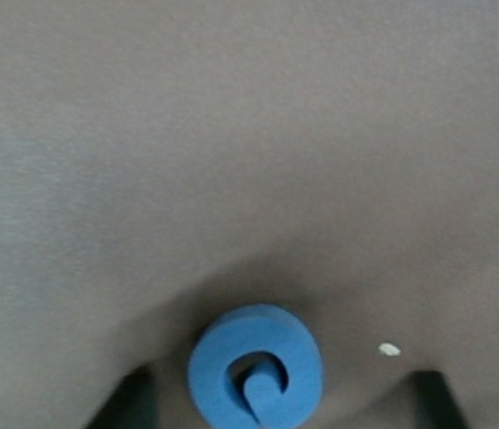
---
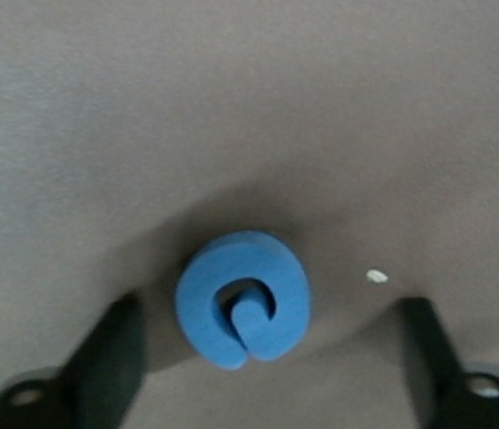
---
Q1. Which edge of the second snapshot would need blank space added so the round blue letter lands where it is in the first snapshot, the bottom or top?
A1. Top

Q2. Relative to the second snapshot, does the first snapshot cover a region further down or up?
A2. Up

